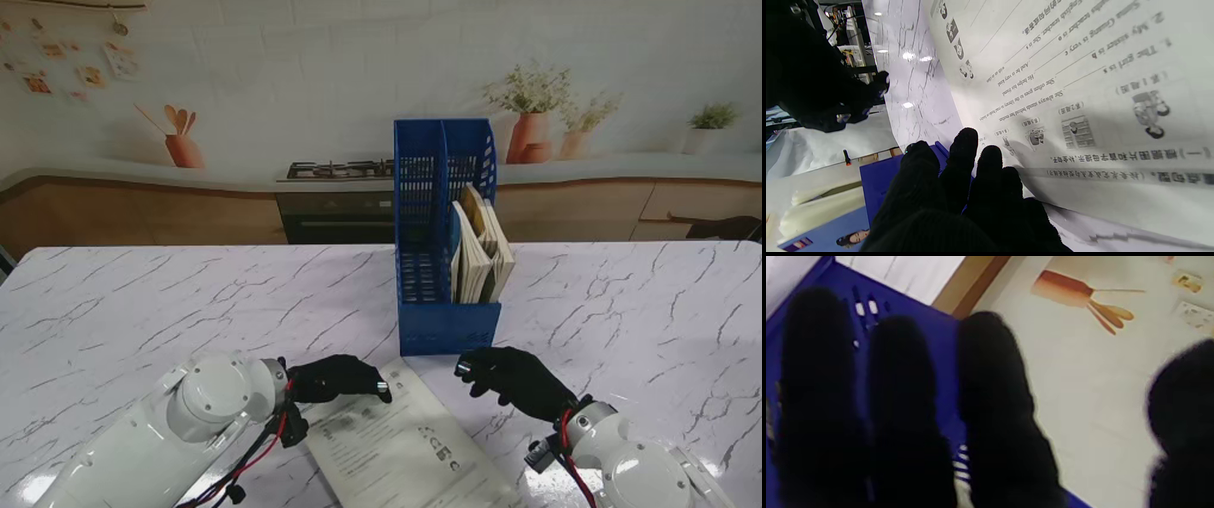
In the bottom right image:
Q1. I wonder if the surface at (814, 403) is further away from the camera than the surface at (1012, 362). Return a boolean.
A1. false

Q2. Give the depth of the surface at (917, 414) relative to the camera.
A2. It's roughly 115 millimetres from the lens.

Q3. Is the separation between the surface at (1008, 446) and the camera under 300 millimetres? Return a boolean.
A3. true

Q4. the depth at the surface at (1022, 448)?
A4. The depth is 114 millimetres.

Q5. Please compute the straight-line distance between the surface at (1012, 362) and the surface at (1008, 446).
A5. Roughly 23 millimetres in a straight line.

